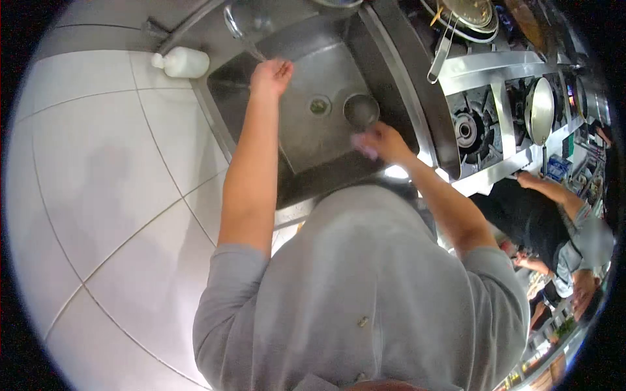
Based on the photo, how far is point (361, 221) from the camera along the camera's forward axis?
31.0 centimetres

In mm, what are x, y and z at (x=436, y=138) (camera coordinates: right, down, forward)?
(363, -159, 493)

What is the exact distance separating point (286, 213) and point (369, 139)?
34.9 cm

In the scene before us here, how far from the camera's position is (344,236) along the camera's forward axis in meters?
0.29

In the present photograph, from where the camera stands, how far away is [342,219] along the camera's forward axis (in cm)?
32.9

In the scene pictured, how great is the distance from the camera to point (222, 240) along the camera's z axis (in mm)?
303

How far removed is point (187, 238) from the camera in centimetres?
35.0

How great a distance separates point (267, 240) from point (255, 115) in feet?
0.82

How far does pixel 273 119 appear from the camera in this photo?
40.0 cm

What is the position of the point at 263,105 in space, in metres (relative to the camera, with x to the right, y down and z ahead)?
(-0.106, -0.185, 0.387)

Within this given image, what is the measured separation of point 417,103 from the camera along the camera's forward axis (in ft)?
1.52

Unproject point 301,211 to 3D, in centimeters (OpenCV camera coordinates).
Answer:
(-4.0, 6.0, 64.6)

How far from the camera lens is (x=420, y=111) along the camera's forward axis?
0.47 metres

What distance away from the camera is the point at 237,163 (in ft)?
1.14
